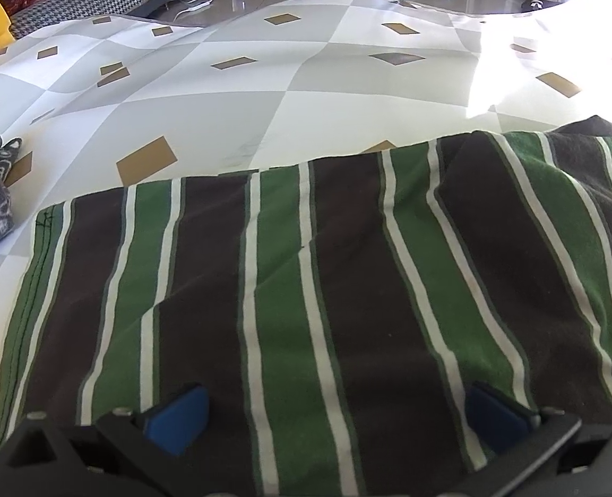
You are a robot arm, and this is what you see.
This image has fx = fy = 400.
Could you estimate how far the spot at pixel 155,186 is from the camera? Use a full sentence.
In camera coordinates, the spot at pixel 155,186 has a depth of 23.4 centimeters.
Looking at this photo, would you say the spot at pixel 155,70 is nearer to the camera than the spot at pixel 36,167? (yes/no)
no
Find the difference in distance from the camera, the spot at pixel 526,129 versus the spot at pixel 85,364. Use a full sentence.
Relative to the spot at pixel 85,364, the spot at pixel 526,129 is further back by 10.8 centimeters.
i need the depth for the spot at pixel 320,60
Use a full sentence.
The spot at pixel 320,60 sits 36.3 centimeters from the camera.
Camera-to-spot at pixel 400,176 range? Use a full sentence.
The distance from the camera to the spot at pixel 400,176 comes out to 21.7 centimeters.
